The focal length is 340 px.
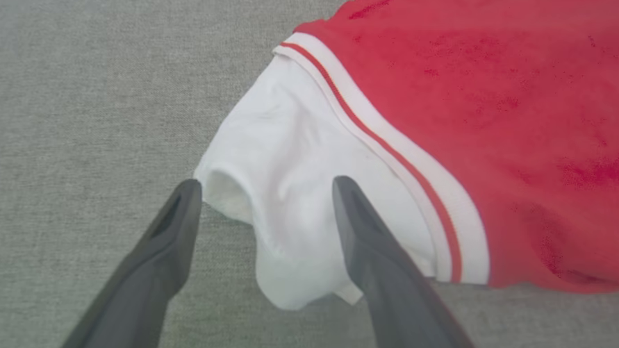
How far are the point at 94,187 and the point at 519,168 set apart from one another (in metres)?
0.187

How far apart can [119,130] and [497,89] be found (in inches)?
7.42

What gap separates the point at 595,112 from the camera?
0.173m

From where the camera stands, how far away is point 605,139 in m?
0.165

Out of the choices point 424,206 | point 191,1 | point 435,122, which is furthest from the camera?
point 191,1

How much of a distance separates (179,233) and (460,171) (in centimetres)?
10.7

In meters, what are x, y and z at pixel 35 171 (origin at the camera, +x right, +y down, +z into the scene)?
(-0.128, -0.001, 0.147)

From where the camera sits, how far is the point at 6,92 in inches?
6.57

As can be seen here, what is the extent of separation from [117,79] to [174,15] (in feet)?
0.189

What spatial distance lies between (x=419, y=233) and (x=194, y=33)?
163 mm

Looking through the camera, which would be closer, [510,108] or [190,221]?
[190,221]

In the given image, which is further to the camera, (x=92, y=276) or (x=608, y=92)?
(x=608, y=92)

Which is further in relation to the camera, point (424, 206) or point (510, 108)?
point (510, 108)

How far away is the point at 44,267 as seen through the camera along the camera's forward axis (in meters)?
0.130

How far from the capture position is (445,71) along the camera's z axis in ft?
0.585

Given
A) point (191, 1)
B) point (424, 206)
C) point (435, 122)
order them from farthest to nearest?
point (191, 1), point (435, 122), point (424, 206)

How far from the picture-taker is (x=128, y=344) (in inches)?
2.32

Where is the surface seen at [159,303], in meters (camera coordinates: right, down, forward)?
(-0.033, 0.028, 0.072)

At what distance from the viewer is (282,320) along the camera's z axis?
12.9cm

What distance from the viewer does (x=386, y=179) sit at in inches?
5.20

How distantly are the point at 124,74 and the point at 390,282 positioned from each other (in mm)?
174

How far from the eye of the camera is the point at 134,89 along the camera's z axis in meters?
0.170

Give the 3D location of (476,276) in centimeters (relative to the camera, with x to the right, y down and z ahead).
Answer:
(5.9, 3.6, 12.6)
